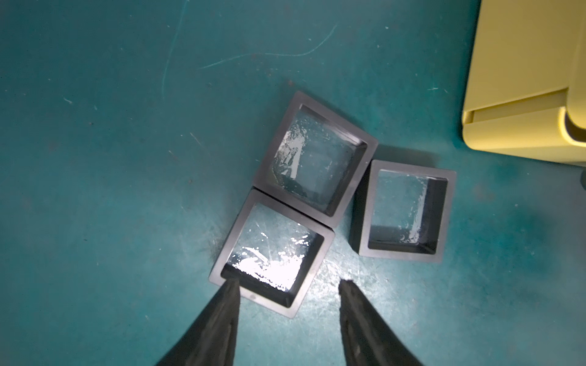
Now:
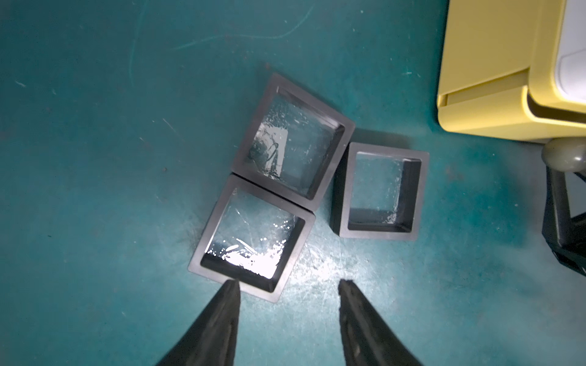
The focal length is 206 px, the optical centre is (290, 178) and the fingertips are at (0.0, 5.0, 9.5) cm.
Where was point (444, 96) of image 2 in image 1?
[470, 112]
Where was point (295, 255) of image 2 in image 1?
[313, 271]
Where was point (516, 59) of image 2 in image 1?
[553, 77]
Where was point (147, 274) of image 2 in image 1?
[169, 281]
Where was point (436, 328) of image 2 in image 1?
[460, 357]
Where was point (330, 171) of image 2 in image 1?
[351, 188]
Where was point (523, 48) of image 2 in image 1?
[561, 65]
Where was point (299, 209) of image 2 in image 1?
[318, 226]
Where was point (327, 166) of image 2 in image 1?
[348, 183]
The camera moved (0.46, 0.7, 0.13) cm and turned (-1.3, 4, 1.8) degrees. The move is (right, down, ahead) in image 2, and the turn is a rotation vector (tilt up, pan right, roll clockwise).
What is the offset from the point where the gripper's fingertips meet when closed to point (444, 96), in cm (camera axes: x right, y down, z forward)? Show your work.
Match in image 1: (470, 112)
Lens distortion: small
Corrected for the turn = (470, 112) rotated by (1.3, -4, -1.8) degrees = (445, 105)
Shift in y = 105 - 96 = 9 px, too small to triangulate
Depth ~ 16.9 cm
Right of the camera ~ 12.8 cm
Down from the camera ~ -6.3 cm
Offset = (right, down, depth) - fingertips = (12.8, -6.3, 16.9) - (0.0, 5.0, 9.5) = (12.8, -11.3, 7.4) cm
Between the fingers? no
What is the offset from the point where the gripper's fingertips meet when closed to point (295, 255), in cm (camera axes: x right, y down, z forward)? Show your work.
Match in image 1: (313, 271)
Lens distortion: small
Corrected for the turn = (313, 271) rotated by (1.3, -4, -1.8) degrees = (301, 264)
Shift in y = 264 - 255 = 9 px, too small to triangulate
Depth ~ 15.2 cm
Right of the camera ~ 0.4 cm
Down from the camera ~ 5.4 cm
Offset = (right, down, depth) - fingertips = (0.4, 5.4, 15.2) - (0.0, 5.0, 9.5) = (0.4, 0.4, 5.7) cm
Between the fingers? no
